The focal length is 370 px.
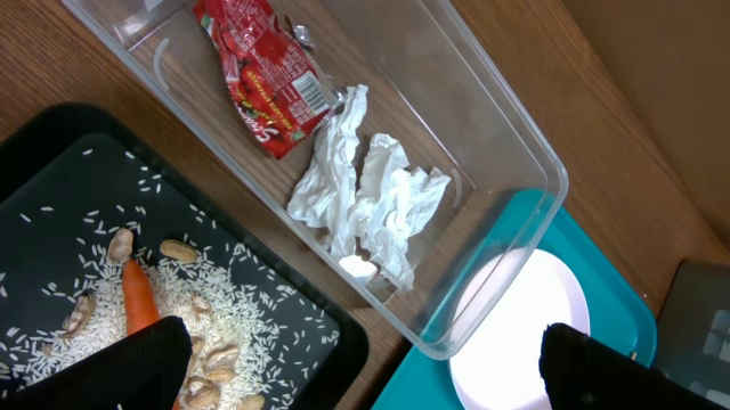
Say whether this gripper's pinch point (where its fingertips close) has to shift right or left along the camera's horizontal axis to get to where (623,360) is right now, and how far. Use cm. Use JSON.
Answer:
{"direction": "right", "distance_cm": 5.1}

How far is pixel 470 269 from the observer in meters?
0.364

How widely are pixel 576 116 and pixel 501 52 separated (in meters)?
0.130

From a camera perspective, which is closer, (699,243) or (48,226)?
(48,226)

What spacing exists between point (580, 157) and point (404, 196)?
0.858 feet

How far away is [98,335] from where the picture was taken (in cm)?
24.8

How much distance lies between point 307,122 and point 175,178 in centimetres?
10.6

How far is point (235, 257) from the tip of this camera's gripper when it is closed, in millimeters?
218

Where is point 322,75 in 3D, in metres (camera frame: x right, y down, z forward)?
(-0.034, -0.100, 0.282)

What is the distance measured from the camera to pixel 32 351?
23.9cm

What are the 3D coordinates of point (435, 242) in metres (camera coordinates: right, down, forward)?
(0.067, 0.035, 0.362)

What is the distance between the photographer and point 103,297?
0.250 m

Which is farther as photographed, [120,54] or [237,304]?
[237,304]

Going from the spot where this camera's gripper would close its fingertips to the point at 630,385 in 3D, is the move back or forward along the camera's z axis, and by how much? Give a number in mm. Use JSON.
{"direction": "back", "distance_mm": 30}

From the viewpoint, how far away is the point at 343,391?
31.3 centimetres

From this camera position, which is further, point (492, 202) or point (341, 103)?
point (492, 202)

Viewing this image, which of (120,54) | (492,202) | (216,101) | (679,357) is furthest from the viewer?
(679,357)

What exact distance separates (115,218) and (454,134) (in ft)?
0.935

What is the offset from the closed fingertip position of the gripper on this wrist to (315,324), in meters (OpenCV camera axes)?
(-0.042, 0.066, 0.217)

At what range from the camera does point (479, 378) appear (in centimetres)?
37.2

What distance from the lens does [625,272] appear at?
0.472 m

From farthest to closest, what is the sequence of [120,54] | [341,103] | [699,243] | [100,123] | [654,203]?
1. [699,243]
2. [654,203]
3. [341,103]
4. [100,123]
5. [120,54]

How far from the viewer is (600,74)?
465mm

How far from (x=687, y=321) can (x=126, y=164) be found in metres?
0.638

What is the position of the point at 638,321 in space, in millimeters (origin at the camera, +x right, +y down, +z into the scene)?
(349, 148, 470)

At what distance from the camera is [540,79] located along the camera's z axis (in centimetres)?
42.4

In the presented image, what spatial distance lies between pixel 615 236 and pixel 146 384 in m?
0.531
